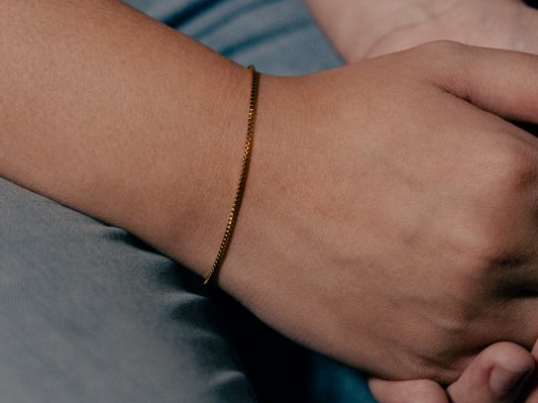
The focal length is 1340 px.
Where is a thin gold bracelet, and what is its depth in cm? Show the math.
Pixel: (240, 178)
Edge pixels: (210, 285), (258, 74)
Size in the image = sqrt((258 - 210)^2 + (285 - 74)^2) = 216 px
Physical size: about 6.0 cm
Depth = focal length * physical size / size in the image = 1340 * 6.0 / 216 = 37.2 cm
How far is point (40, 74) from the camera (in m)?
0.35
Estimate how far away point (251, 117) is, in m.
0.37
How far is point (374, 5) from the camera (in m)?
0.45
